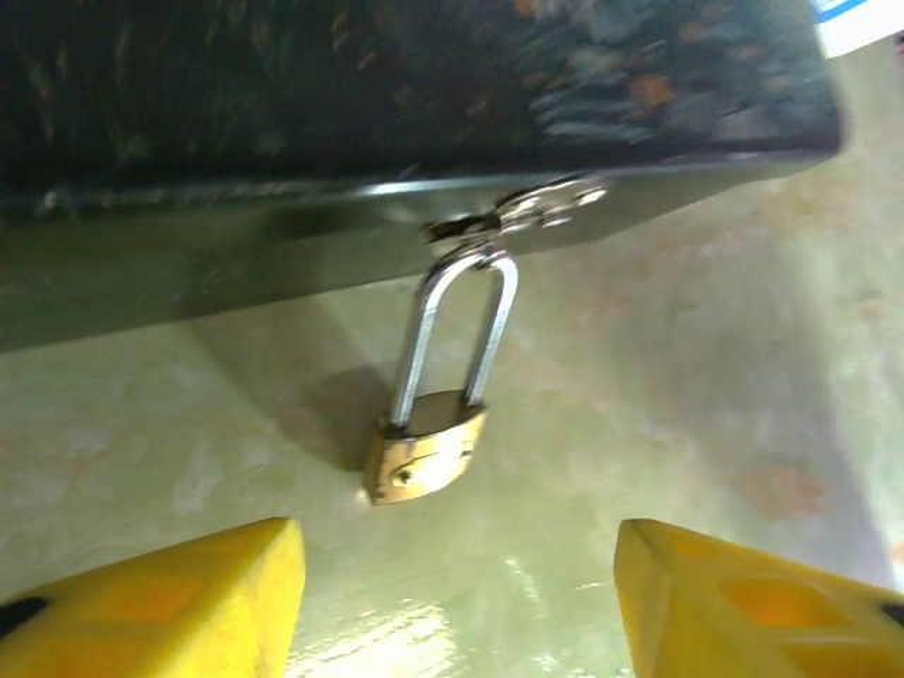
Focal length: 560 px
am I lined up on the padlock at x=425, y=448 to within 4 cm yes
Find the left/right offset of the hasp at x=530, y=208 relative to the tips of the gripper. In centimeters, please. 1.1 cm right
To aim straight at the hasp at x=530, y=208, how far up or down in the gripper frame should the gripper travel? In centimeters, please. 4.6 cm up
Give the depth of the hasp at x=530, y=208 relative to the camera. In centimeters, please. 9.2 cm
